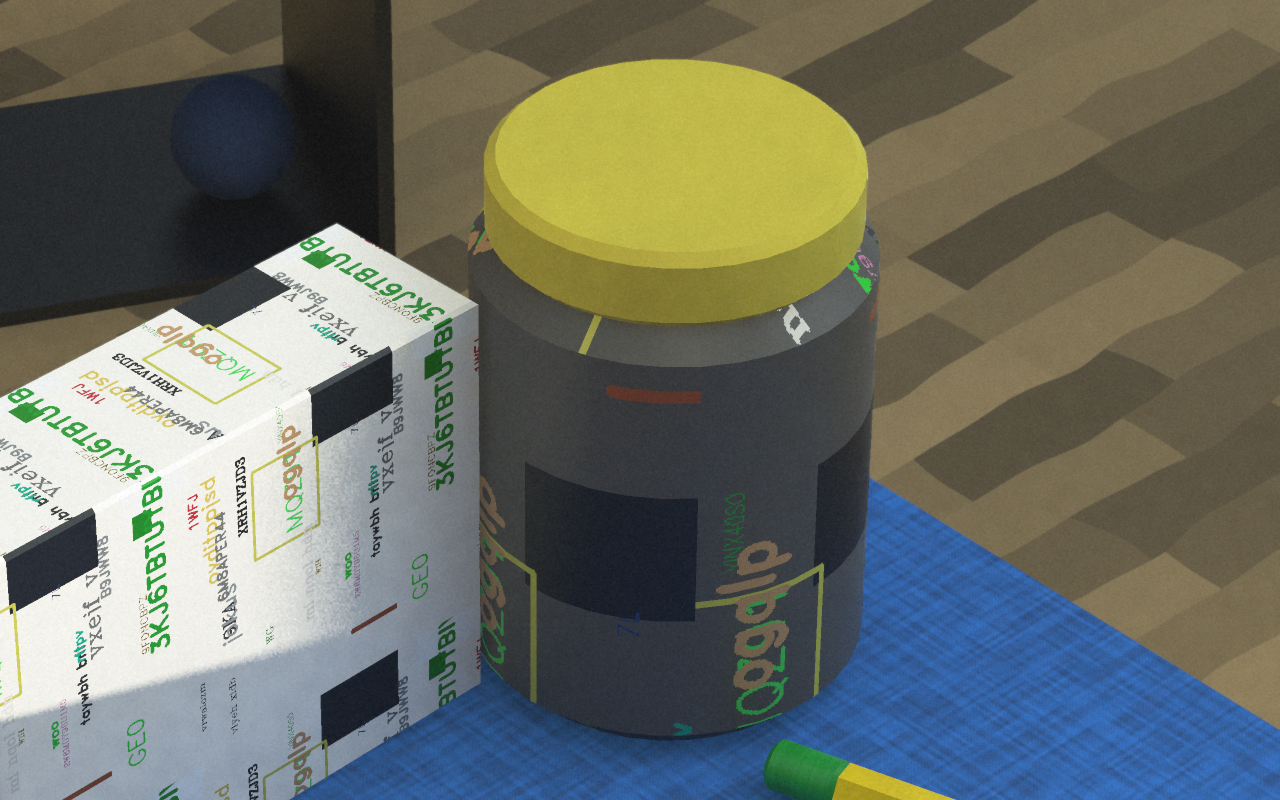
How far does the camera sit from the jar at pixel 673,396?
The depth is 2.7 feet.
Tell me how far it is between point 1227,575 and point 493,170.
Looks like 5.1 feet.
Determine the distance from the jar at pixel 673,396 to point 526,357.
That's roughly 0.1 feet.
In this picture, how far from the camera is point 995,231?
Close to 8.5 feet.
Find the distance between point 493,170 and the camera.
Approximately 2.7 feet.
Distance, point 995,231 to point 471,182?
Somewhere around 0.9 feet.
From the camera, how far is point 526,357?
It's roughly 2.7 feet from the lens.
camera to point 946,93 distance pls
Close to 8.8 feet.
